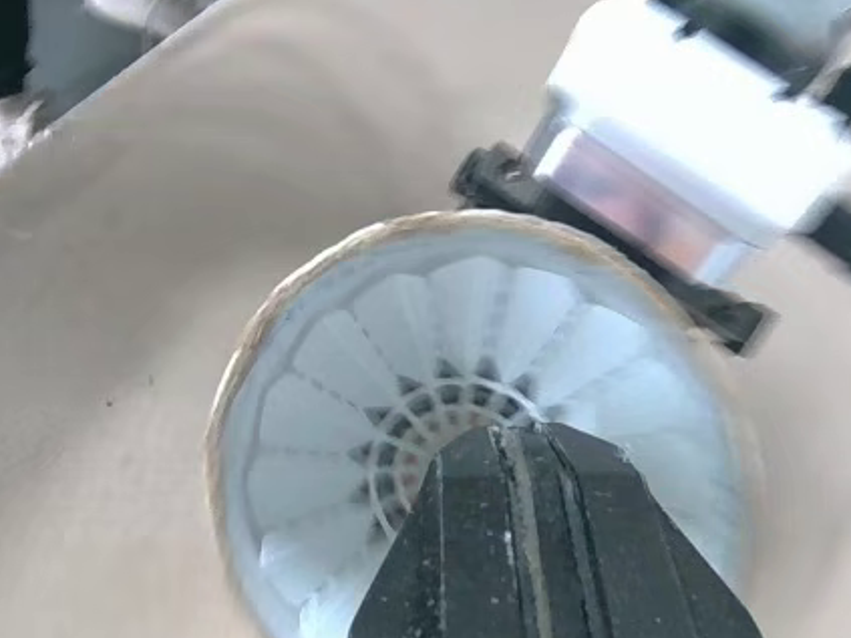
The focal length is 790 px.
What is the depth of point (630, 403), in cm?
11.7
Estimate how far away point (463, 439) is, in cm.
8.2
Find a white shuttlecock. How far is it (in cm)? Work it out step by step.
Position in the image: (439, 325)
Edge pixels: (215, 507), (707, 356)
Span in the image = √((707 - 215)² + (507 - 356)²) = 515 px
True span ≈ 7.4 cm
Distance = focal length × true span / span in the image = 790 × 7.4 / 515 = 11.4 cm
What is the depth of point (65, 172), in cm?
26.3
